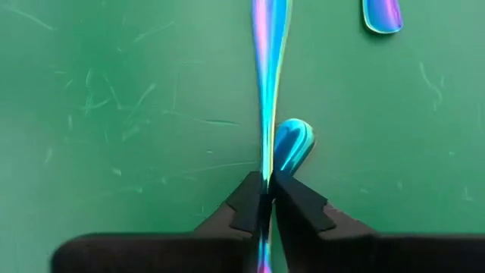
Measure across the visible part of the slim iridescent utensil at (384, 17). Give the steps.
True size ≈ 1.7 cm
Edges: (364, 17), (401, 17)
Size in the image = 401 - 364 = 37 px
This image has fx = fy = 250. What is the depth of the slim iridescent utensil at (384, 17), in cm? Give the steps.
Depth = focal length · true size / size in the image = 250 · 1.7 / 37 = 11.5 cm
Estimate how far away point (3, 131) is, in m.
0.104
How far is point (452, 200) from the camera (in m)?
0.100
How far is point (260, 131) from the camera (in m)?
0.104
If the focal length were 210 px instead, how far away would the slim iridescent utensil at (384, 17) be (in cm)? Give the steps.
Depth = focal length · true size / size in the image = 210 · 1.7 / 37 = 9.6 cm
